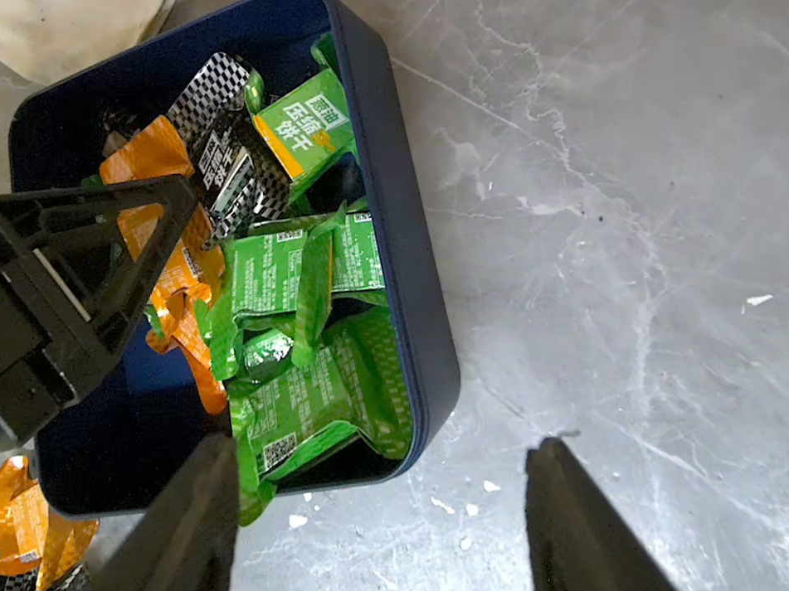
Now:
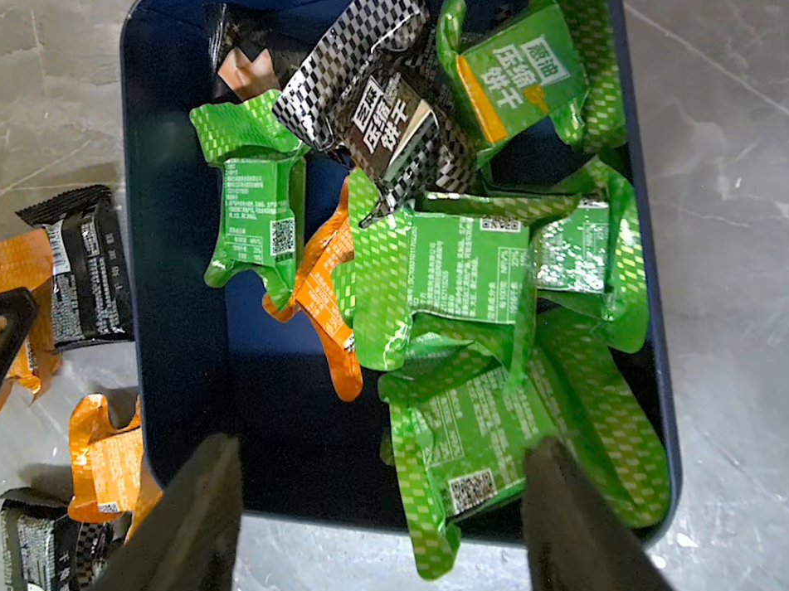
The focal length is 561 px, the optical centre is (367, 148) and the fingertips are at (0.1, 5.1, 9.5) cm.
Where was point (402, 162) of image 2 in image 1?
[229, 196]
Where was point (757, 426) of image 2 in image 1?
[528, 377]
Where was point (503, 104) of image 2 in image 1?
[296, 147]
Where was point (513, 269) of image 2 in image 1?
[298, 266]
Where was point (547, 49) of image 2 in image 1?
[326, 102]
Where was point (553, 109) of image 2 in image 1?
[340, 147]
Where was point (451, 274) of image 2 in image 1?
[259, 281]
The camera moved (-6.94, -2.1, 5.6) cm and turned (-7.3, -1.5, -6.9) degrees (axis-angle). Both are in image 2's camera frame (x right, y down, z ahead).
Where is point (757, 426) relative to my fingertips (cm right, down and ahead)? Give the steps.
Same point in image 1: (528, 377)
Lens distortion: small
Without the rotation = (528, 377) rotated by (7.3, 1.5, 6.9) degrees = (513, 316)
Shift in x = 513 - 757 = -244 px
Pixels from centre = 513 - 367 = 146 px
Depth = (focal length * move right - pixels from centre * move ahead) / shift = (561 * (-6.94) - 146 * 5.6) / (-244) = (-3893.34 - 817.6) / (-244) = -4710.94 / (-244) = 19.3 cm
Right of the camera ≈ 13.4 cm
Down from the camera ≈ 9.0 cm
Offset = (right, down, depth) - fingertips = (13.4, 9.0, 19.3) - (0.1, 5.1, 9.5) = (13.3, 3.9, 9.8) cm
Between the fingers? no
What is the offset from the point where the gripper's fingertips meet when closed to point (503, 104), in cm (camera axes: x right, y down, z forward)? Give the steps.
Same point in image 1: (296, 147)
Lens distortion: small
Without the rotation = (296, 147) rotated by (7.3, 1.5, 6.9) degrees = (315, 68)
Shift in x = 315 - 503 = -188 px
Pixels from centre = 315 - 367 = -52 px
Depth = (focal length * move right - pixels from centre * move ahead) / shift = (561 * (-6.94) - (-52) * 5.6) / (-188) = (-3893.34 - (-291.2)) / (-188) = -3602.14 / (-188) = 19.2 cm
Right of the camera = (x - centre x) * depth / focal length = (503 - 367) * 19.2 / 561 = 4.7 cm
Down from the camera = (y - centre y) * depth / focal length = (104 - 148) * 19.2 / 561 = -1.5 cm
Offset = (right, down, depth) - fingertips = (4.7, -1.5, 19.2) - (0.1, 5.1, 9.5) = (4.6, -6.6, 9.7) cm
Between the fingers? no
